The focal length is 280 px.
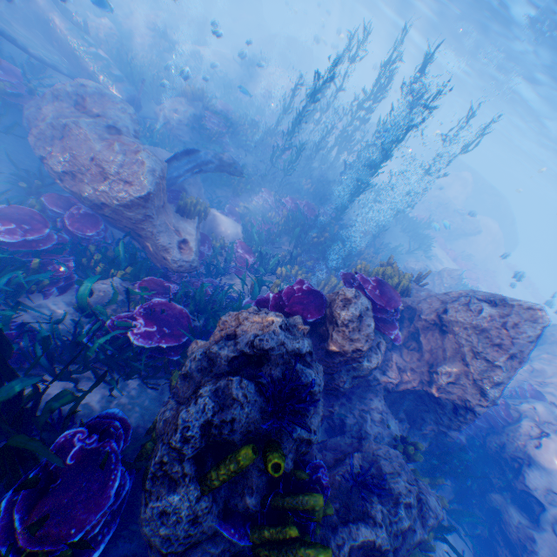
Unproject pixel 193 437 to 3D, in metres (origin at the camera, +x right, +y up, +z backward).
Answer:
(-0.79, -1.47, -2.58)

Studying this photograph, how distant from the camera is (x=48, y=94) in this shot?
26.0 feet

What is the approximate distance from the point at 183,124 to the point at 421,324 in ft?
42.5

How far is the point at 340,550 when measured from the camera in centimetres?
321

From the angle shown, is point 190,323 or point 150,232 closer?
point 190,323

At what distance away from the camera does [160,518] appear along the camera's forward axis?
8.00 feet

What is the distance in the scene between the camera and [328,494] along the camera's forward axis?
10.2ft

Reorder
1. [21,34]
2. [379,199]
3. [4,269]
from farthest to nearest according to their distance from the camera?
[379,199], [21,34], [4,269]

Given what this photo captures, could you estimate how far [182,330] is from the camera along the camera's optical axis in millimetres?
5051

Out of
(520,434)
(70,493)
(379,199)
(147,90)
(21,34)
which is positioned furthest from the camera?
(379,199)

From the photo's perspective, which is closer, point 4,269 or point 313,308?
point 313,308

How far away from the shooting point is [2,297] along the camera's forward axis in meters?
4.91

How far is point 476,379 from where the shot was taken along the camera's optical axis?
6016 mm

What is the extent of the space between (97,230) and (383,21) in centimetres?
4529

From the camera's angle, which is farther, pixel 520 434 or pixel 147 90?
pixel 147 90

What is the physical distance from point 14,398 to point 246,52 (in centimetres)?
2072

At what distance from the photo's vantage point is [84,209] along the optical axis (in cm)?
712

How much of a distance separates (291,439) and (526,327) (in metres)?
5.74

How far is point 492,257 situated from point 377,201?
773 inches

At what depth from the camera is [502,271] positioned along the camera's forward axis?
30250mm

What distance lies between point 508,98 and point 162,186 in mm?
36468

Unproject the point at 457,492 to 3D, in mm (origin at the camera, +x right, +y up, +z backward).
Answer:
(4972, -5940, -7742)

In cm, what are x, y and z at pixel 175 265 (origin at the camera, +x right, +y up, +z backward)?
(-260, 34, -702)
